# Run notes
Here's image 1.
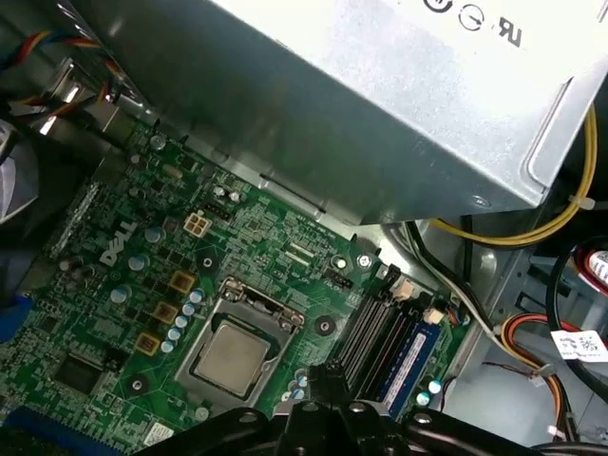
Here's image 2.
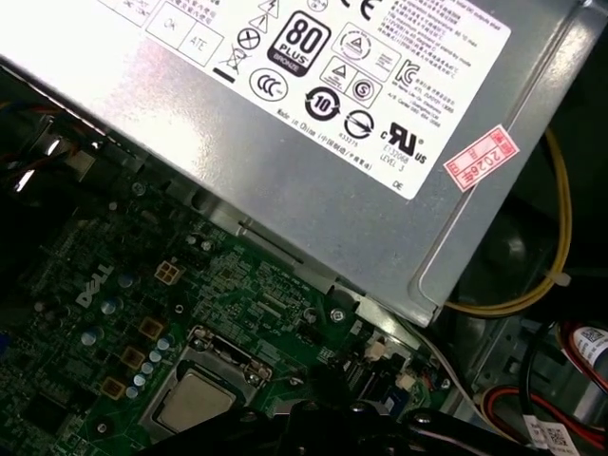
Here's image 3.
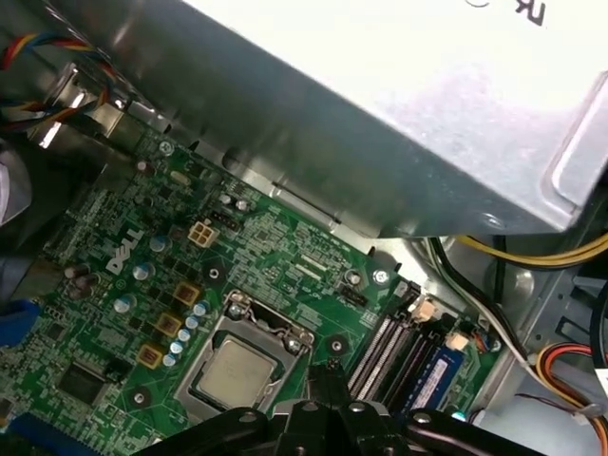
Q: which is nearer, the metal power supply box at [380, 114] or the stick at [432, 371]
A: the metal power supply box
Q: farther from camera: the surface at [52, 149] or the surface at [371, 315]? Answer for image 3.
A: the surface at [371, 315]
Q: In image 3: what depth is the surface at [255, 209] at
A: about 201 mm
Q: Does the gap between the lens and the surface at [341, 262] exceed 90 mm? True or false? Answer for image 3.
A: true
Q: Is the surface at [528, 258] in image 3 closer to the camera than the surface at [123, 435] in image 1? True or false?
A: true
